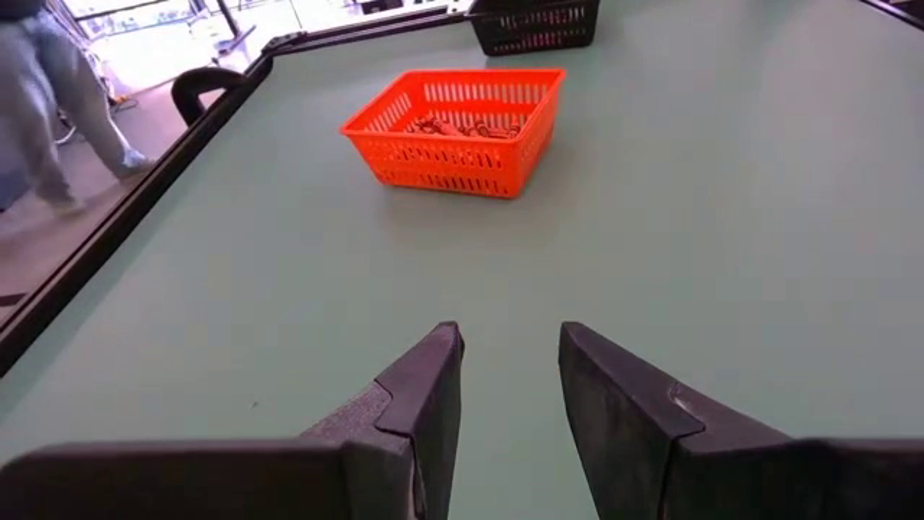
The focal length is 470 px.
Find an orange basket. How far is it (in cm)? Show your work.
Pixel: (506, 98)
Edge pixels: (342, 133), (552, 133)
Span in the image = 552 - 342 = 210 px
Actual span ≈ 16.6 cm
Distance from the camera = focal length · actual span / span in the image = 470 · 16.6 / 210 = 37.2 cm
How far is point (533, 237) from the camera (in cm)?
31.8
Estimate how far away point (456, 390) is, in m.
0.092
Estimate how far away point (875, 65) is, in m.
0.387
